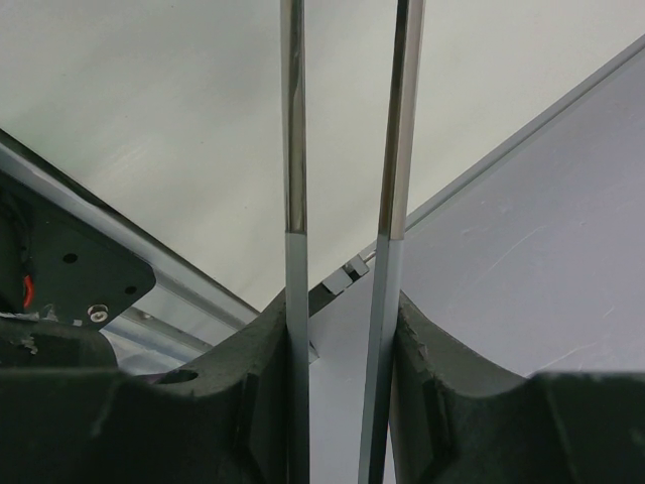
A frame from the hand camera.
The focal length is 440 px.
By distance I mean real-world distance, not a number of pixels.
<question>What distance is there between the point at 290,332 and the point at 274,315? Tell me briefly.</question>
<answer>Approximately 1.0 centimeters.</answer>
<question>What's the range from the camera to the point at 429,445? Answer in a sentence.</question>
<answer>The point at 429,445 sits about 5.9 centimeters away.</answer>
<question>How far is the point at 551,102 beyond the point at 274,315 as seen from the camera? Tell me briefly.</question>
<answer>Estimated 23.0 centimeters.</answer>
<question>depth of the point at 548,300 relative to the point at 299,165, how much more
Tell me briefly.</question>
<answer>by 26.5 centimeters</answer>
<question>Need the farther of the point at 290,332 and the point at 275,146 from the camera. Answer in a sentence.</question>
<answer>My answer is the point at 275,146.</answer>
